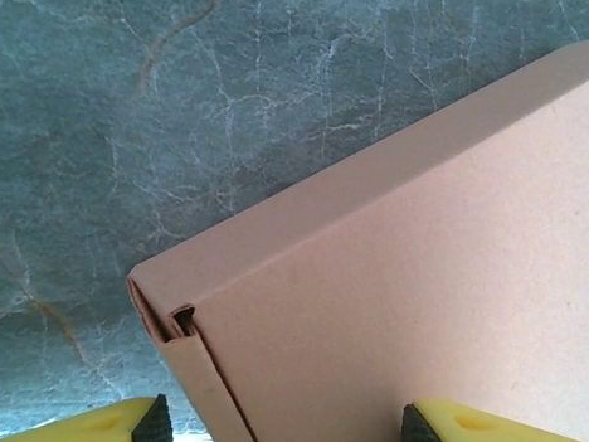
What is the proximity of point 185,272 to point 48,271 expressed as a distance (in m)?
0.04

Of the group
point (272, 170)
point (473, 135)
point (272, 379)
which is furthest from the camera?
point (272, 170)

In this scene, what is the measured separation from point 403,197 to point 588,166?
0.161 ft

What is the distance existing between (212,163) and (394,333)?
57 millimetres

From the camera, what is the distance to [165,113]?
110mm

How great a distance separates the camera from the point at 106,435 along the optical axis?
0.07 meters

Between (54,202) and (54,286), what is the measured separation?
1.8cm

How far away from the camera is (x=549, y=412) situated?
0.362ft

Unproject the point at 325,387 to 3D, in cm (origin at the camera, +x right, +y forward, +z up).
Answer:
(0.5, 8.7, -2.9)

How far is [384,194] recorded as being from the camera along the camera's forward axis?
90 mm

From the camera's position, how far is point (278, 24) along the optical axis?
11.8 cm

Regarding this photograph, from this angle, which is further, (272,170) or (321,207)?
(272,170)

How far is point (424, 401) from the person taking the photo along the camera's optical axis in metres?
0.09

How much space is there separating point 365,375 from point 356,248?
0.078ft

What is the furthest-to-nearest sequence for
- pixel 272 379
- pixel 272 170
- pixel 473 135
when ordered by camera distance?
pixel 272 170 > pixel 473 135 > pixel 272 379

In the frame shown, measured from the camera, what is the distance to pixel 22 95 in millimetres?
96

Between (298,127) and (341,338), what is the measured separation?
5.8 cm

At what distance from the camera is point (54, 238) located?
103 mm

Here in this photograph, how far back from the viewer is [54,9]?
0.318 ft

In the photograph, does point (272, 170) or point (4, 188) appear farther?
point (272, 170)

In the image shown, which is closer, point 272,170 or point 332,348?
point 332,348

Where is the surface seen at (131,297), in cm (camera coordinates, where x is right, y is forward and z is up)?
(-3.7, 11.2, -1.8)

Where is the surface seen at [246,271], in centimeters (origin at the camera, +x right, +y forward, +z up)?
(-0.8, 8.0, -0.8)
